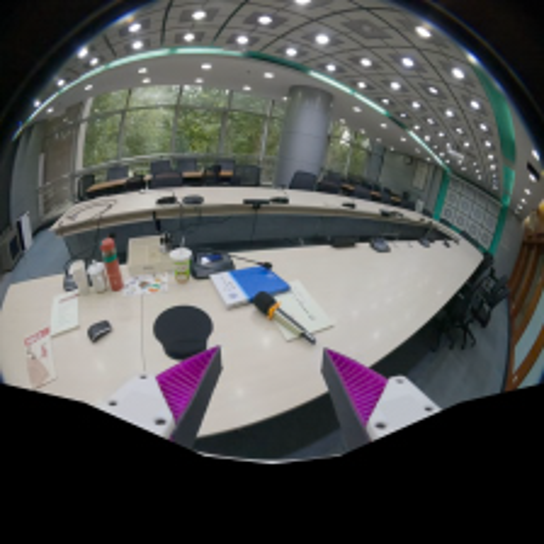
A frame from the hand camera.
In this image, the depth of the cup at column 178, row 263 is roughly 78.7 centimeters.
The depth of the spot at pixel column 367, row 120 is 461.1 centimeters.
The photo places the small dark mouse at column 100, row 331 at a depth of 51.4 centimeters.
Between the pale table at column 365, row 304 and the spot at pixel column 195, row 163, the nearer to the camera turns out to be the pale table at column 365, row 304.
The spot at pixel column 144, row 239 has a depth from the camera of 89.7 centimeters.
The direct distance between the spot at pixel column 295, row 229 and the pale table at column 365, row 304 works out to 205.5 centimeters.
